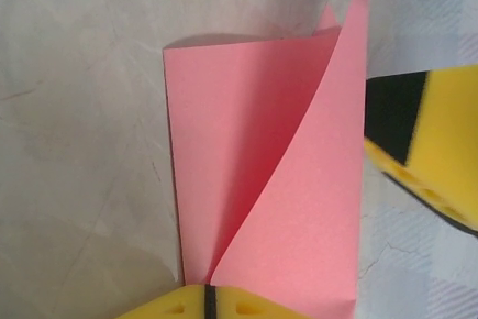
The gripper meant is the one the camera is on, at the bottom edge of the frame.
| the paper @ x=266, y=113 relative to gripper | right by 1.3 cm, then up by 3.5 cm, then forward by 2.7 cm |
